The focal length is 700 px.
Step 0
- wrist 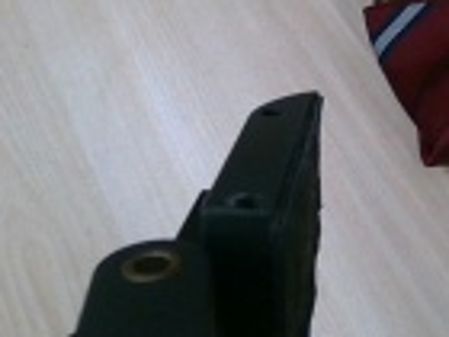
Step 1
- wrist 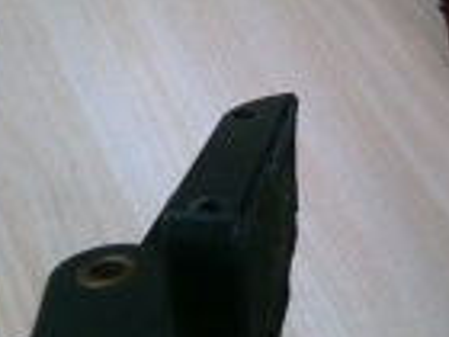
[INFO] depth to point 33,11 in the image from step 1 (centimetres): 25.7
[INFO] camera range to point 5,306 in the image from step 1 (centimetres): 24.3
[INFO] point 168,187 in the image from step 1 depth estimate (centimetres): 22.6
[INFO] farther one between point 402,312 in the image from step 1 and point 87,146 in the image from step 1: point 87,146 in the image from step 1
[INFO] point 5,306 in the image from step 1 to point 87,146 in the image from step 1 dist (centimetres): 5.6
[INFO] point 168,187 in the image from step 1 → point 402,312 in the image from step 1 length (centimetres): 8.2
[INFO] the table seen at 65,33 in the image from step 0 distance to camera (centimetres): 29.2
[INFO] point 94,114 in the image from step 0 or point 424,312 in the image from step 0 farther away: point 94,114 in the image from step 0
